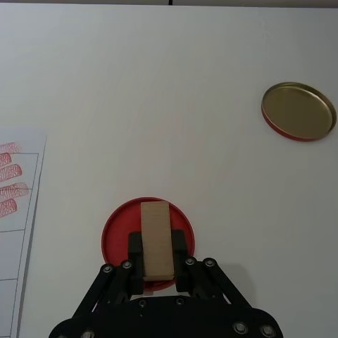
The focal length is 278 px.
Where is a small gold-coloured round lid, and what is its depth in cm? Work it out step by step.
Position in the image: (298, 112)
Endpoints: (261, 100), (335, 124)
Span in the image = √((335 - 261)² + (124 - 100)²) = 78 px
Physical span ≈ 6.7 cm
Distance = focal length × physical span / span in the image = 278 × 6.7 / 78 = 23.9 cm
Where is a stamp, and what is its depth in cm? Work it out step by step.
Position in the image: (157, 239)
Endpoints: (154, 202), (159, 280)
Span in the image = √((159 - 154)² + (280 - 202)²) = 78 px
Physical span ≈ 4.5 cm
Distance = focal length × physical span / span in the image = 278 × 4.5 / 78 = 16.0 cm
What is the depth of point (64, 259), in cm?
19.3
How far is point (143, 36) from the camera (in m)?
0.291
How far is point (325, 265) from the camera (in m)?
0.195
